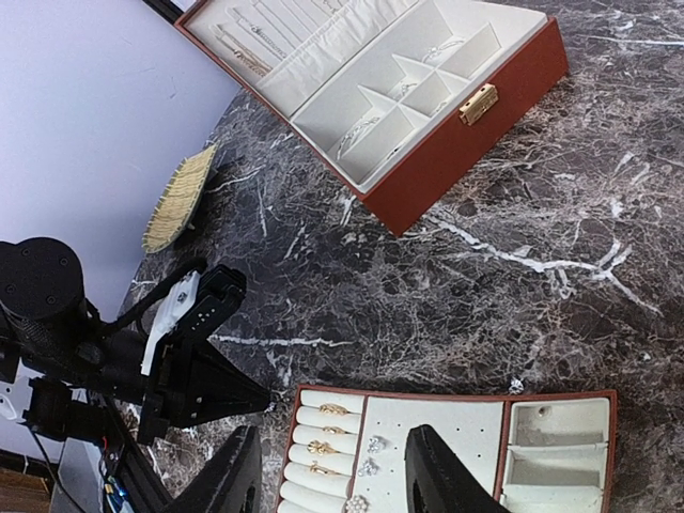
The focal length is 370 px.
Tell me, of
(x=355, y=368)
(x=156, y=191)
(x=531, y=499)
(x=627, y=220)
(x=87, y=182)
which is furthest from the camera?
(x=156, y=191)

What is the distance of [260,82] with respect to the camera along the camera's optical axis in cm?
36.3

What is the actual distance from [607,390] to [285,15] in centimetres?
42.8

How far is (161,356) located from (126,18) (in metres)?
0.744

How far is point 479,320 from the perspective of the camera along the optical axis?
0.227m

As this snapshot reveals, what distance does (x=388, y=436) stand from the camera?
204 millimetres

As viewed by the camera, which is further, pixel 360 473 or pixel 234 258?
pixel 234 258

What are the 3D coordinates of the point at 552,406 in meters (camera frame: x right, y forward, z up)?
(0.115, 0.157, -0.078)

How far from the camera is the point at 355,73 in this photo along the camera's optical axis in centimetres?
36.7

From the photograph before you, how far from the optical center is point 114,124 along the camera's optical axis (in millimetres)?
614

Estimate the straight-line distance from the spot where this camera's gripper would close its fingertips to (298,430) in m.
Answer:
0.171

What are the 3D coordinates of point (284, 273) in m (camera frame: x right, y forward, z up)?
(-0.047, 0.366, -0.016)

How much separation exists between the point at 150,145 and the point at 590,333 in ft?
2.564

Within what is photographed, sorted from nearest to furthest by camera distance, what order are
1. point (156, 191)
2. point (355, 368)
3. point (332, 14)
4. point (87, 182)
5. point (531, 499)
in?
point (531, 499) → point (355, 368) → point (332, 14) → point (87, 182) → point (156, 191)

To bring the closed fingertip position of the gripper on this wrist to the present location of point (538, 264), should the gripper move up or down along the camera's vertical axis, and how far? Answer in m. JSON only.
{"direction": "up", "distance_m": 0.047}

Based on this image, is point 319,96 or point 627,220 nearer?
point 627,220

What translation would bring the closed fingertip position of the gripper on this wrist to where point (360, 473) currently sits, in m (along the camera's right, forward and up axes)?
(0.017, 0.105, -0.081)

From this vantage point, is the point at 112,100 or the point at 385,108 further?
the point at 112,100

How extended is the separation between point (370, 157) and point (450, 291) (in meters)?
0.156

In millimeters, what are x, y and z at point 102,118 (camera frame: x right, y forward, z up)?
(-455, 592, 275)

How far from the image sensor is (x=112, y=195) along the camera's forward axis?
63.3cm

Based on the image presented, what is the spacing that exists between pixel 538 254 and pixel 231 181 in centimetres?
44.9

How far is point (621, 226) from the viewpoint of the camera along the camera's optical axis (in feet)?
0.612

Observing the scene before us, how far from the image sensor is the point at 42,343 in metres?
0.171

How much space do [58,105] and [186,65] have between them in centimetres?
30.1

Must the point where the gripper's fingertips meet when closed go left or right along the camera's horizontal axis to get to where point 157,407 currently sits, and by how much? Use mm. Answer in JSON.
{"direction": "left", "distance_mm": 115}

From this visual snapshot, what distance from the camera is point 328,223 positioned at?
36.0 cm
